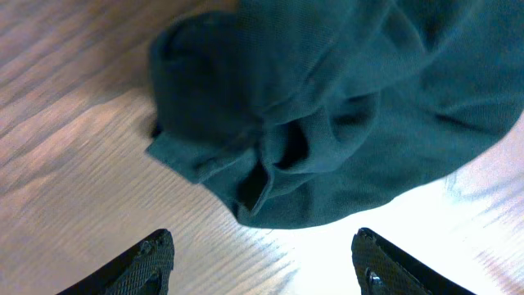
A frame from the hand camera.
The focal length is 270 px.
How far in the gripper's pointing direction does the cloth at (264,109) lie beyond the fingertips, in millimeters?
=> The cloth at (264,109) is 50 mm ahead.
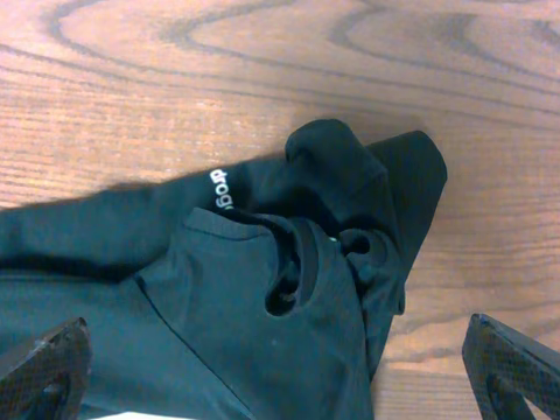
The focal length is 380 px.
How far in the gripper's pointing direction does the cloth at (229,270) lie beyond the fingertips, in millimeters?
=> The cloth at (229,270) is 150 mm ahead.
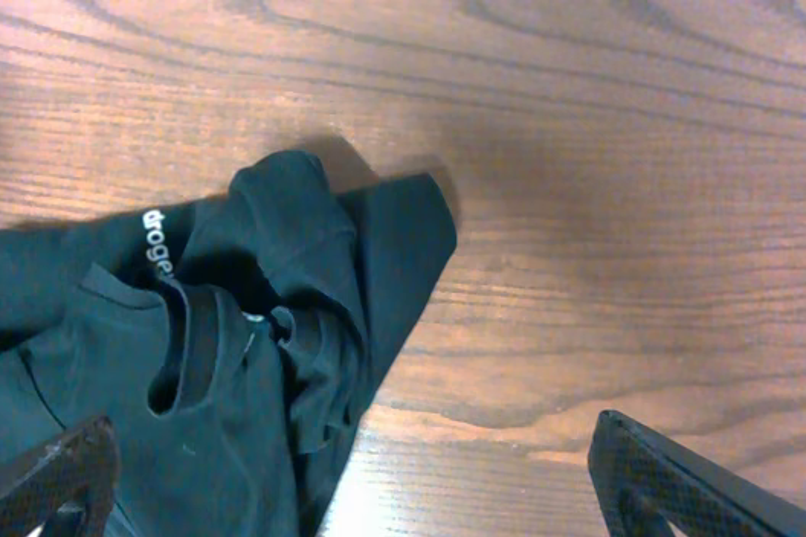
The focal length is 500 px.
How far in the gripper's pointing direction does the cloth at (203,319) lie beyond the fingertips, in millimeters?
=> The cloth at (203,319) is 130 mm ahead.
